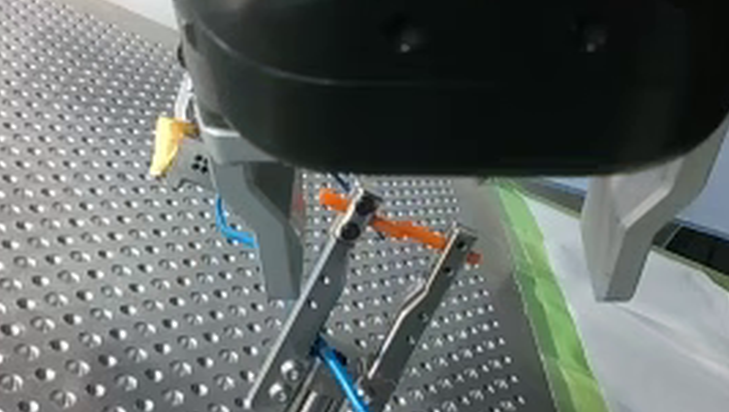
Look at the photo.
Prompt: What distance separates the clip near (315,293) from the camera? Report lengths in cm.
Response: 18.8 centimetres

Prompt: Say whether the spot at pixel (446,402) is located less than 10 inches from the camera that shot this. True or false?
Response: false

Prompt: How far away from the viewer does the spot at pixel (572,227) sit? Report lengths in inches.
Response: 32.4 inches

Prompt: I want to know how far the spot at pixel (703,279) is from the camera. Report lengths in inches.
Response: 34.7 inches

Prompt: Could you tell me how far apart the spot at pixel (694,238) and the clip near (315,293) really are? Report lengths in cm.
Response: 87.1 centimetres

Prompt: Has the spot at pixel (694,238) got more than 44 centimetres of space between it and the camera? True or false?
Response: true

